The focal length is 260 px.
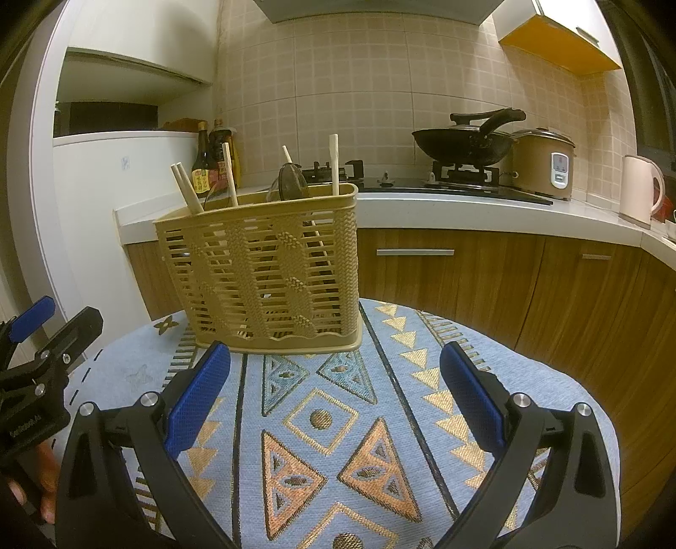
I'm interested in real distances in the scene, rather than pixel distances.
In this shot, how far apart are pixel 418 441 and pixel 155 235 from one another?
62.1cm

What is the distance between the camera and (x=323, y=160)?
939 millimetres

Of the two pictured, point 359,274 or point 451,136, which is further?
point 451,136

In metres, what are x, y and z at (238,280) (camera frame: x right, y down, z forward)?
(-0.084, 0.004, 0.213)

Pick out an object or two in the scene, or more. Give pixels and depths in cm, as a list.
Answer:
- chopsticks (185,188): 16.5 cm
- counter (464,207): 39.9 cm
- yellow slotted utensil basket (270,270): 20.8 cm
- wok (462,148): 55.9 cm
- patterned tablecloth (338,422): 17.4 cm
- rice cooker (542,162): 62.0 cm

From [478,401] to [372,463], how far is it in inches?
4.55

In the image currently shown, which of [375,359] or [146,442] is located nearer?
[146,442]

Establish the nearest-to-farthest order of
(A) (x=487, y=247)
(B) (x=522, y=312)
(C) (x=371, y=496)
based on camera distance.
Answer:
(C) (x=371, y=496)
(A) (x=487, y=247)
(B) (x=522, y=312)

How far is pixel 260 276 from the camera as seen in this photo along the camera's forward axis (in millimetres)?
211

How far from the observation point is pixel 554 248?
0.418m

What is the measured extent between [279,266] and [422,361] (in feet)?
0.504

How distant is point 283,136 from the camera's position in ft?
2.988

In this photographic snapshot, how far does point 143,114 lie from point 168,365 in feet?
4.003

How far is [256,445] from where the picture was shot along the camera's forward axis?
155 mm

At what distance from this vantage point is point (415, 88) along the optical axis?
0.779m

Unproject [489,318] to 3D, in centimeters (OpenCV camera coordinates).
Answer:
(34.0, 9.5, 50.6)

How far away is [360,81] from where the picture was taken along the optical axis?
79.1 centimetres

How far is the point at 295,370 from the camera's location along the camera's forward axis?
0.227 m
